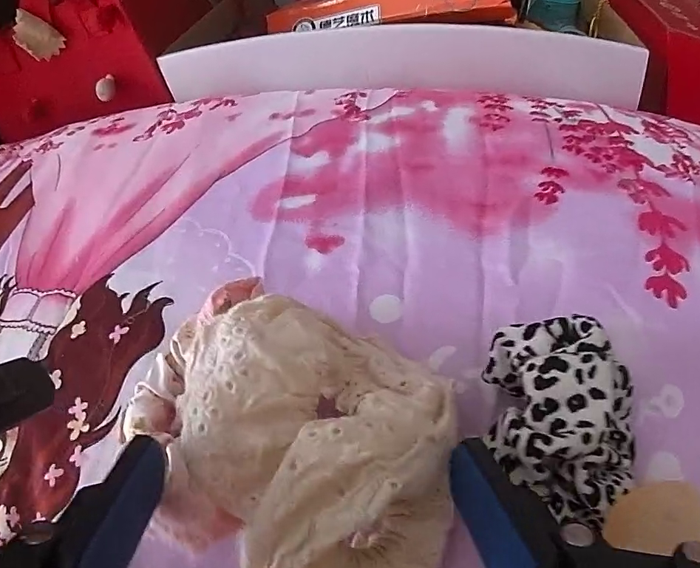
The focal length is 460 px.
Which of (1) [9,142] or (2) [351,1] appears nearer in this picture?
(2) [351,1]

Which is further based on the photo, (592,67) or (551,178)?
(592,67)

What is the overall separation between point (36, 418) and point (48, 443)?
0.018m

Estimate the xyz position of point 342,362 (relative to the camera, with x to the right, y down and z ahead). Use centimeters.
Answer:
(-0.2, 2.3, 13.3)

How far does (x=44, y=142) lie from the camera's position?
0.359 meters

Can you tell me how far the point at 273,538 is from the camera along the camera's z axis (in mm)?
90

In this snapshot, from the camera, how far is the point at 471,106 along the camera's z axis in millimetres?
285

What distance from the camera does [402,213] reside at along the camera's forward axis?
0.741 ft

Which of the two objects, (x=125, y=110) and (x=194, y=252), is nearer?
(x=194, y=252)

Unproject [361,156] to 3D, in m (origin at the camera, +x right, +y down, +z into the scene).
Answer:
(0.008, -0.074, 0.258)

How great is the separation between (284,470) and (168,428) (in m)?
0.061

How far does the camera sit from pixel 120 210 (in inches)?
10.29

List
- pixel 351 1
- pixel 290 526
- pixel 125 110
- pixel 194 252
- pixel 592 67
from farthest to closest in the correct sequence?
pixel 125 110, pixel 351 1, pixel 592 67, pixel 194 252, pixel 290 526

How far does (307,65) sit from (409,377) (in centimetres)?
28.9

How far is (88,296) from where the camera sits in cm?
21.9

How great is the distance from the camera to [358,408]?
0.118 meters

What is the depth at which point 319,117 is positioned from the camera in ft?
0.963

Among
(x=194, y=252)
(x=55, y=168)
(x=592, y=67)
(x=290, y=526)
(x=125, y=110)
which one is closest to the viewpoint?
(x=290, y=526)

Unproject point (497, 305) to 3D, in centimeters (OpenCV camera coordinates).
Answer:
(6.3, 0.8, 18.8)

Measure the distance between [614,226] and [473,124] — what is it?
0.111 meters

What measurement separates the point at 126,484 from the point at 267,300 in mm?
70

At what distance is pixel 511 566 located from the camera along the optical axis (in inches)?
2.77

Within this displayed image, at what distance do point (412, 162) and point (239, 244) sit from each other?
106mm
